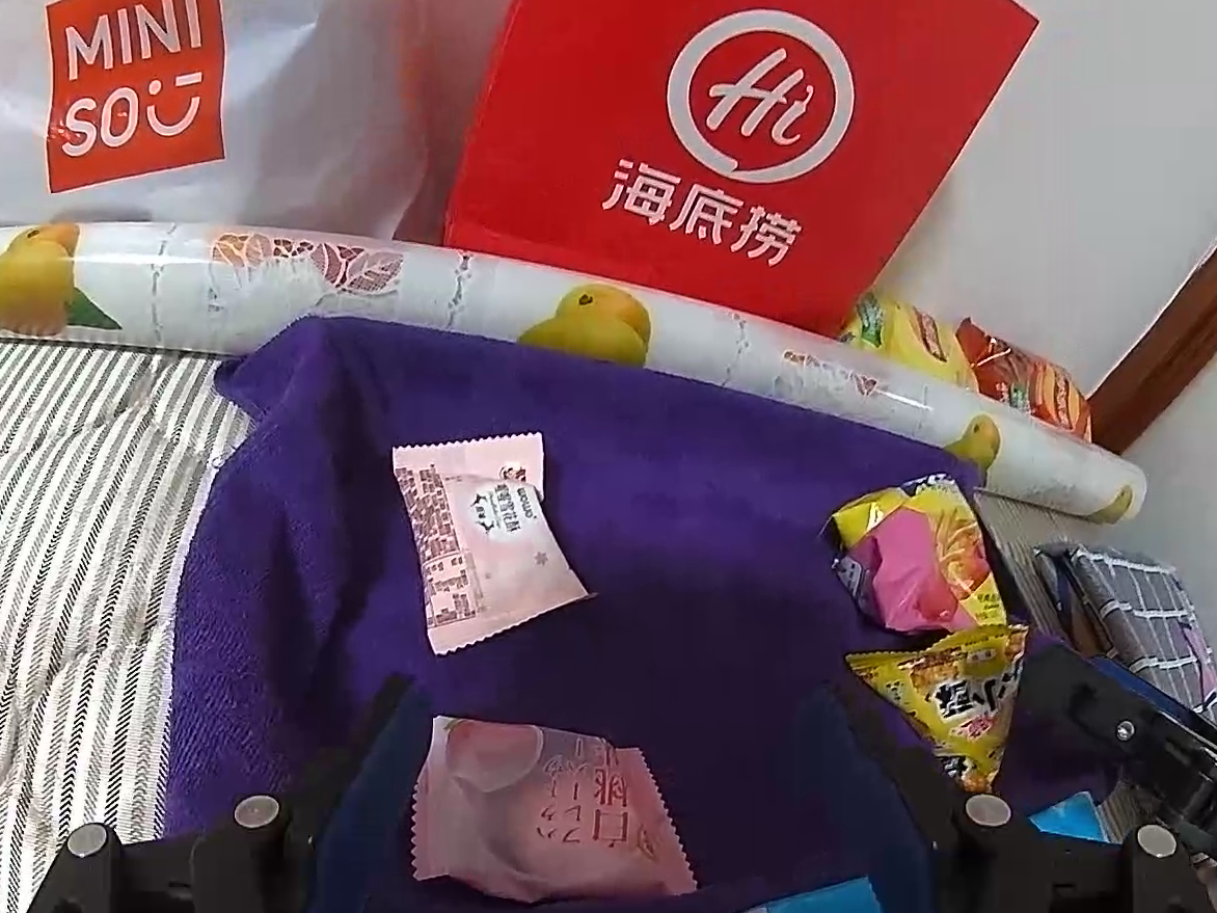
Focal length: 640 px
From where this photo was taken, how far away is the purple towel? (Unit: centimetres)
27.0

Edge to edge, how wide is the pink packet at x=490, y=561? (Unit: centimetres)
4.3

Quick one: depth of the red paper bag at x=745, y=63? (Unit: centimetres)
21.3

